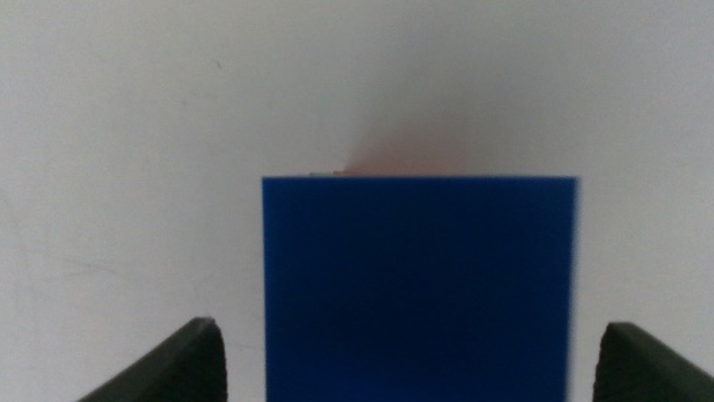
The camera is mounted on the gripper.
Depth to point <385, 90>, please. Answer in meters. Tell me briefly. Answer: Point <385, 90> has a depth from the camera of 0.235 m.
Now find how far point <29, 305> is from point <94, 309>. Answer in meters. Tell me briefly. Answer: The Euclidean distance from point <94, 309> to point <29, 305> measures 0.024 m.
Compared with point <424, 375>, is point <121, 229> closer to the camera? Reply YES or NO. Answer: NO
